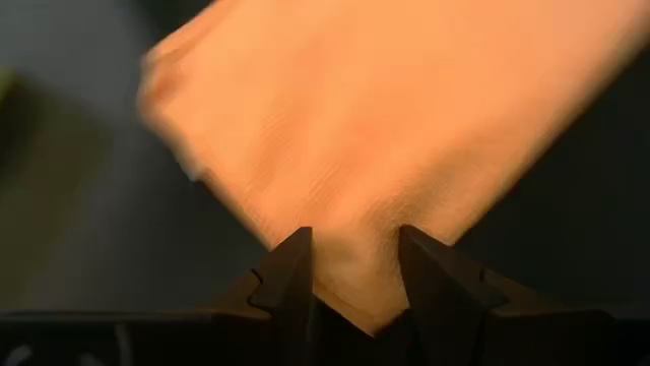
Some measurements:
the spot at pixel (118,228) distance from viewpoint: 0.136 m
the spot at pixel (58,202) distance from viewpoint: 0.148 m
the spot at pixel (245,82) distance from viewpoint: 0.139 m
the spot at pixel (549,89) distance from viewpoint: 0.109 m
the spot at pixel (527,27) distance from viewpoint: 0.117 m
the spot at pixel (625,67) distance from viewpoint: 0.108 m
